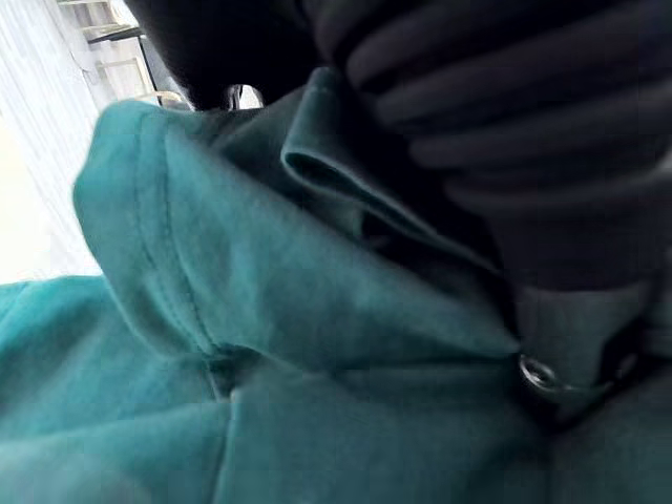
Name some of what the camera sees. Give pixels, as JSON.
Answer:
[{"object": "teal garment", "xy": [263, 314]}]

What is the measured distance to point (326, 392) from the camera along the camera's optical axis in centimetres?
8.7

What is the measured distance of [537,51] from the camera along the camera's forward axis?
0.043 metres

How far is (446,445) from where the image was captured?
82 millimetres

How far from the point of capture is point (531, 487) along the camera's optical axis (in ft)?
0.273

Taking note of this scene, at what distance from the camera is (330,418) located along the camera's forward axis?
86 mm

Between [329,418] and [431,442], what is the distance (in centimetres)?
2.7

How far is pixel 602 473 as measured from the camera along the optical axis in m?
0.078

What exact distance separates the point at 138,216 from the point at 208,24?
0.146ft

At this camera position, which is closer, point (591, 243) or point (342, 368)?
point (591, 243)

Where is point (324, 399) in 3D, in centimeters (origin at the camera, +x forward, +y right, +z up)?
(8.7, -0.5, -3.7)

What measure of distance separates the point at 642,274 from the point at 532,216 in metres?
0.028

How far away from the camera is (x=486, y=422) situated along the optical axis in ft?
0.271

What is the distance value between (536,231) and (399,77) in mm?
39

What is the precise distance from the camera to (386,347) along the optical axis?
83 millimetres

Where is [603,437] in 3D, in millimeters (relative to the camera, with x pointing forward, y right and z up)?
(77, 63, -43)

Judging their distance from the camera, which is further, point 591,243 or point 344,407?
point 344,407

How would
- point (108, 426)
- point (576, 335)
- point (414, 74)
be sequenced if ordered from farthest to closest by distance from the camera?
point (108, 426) → point (576, 335) → point (414, 74)
